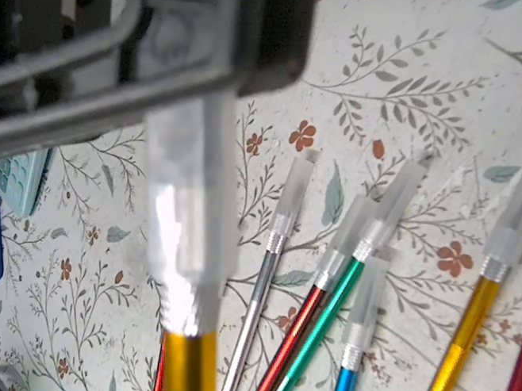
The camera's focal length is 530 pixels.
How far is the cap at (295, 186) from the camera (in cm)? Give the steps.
Physical size ≈ 5.4 cm
Opposite edges: (272, 251), (308, 151)
Size in the image = √((308 − 272)² + (251 − 151)²) = 106 px
Distance = focal length × physical size / size in the image = 530 × 5.4 / 106 = 27.0 cm
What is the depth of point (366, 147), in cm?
26.6
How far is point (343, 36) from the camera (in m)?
0.29
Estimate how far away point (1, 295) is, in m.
0.55
